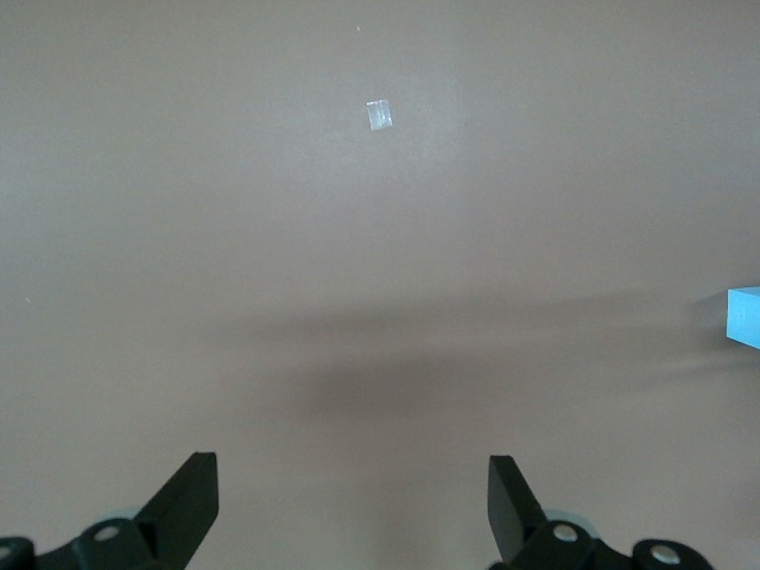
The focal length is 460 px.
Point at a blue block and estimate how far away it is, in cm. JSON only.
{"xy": [742, 323], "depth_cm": 53.3}
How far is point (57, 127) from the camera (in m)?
0.507
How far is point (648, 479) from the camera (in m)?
0.581
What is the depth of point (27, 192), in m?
0.520
